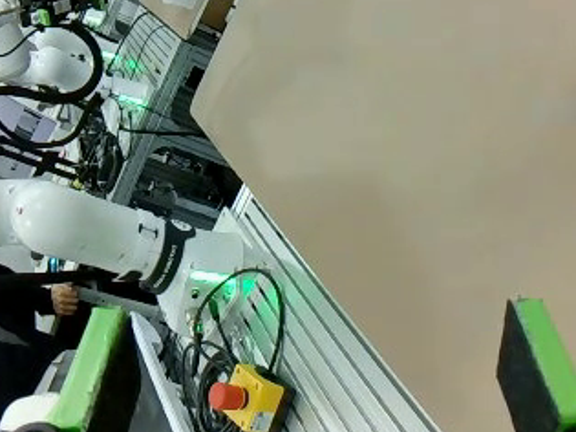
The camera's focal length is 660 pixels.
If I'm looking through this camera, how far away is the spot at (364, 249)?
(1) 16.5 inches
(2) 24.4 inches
2

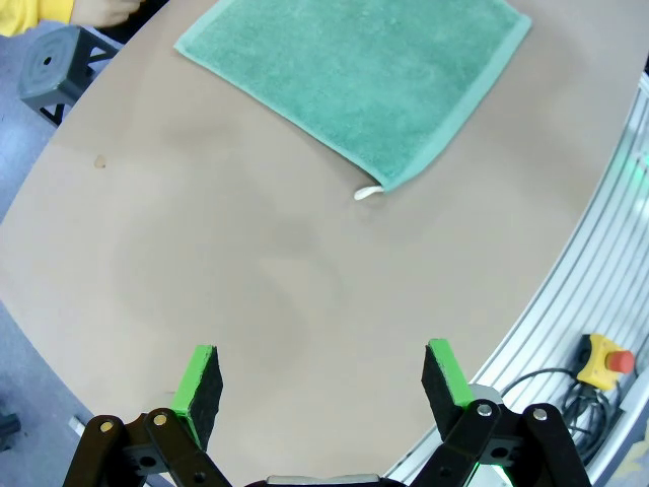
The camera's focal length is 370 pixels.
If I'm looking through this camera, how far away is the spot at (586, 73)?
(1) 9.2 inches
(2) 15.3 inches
2

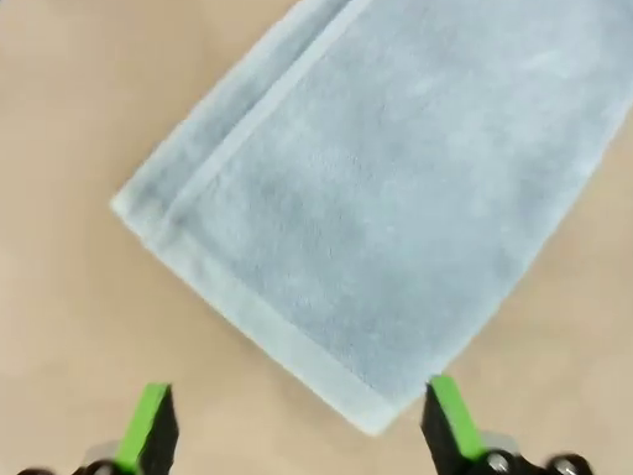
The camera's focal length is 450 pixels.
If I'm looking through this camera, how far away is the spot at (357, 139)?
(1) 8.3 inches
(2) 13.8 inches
1

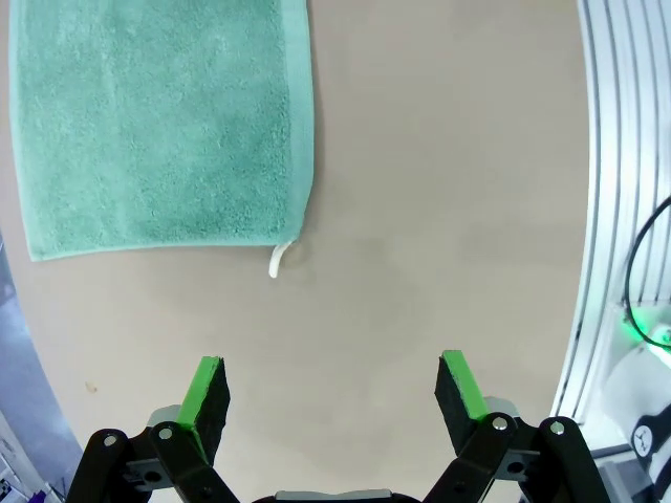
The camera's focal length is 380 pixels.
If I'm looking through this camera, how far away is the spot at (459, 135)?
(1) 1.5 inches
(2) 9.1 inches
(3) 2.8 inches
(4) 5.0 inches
2

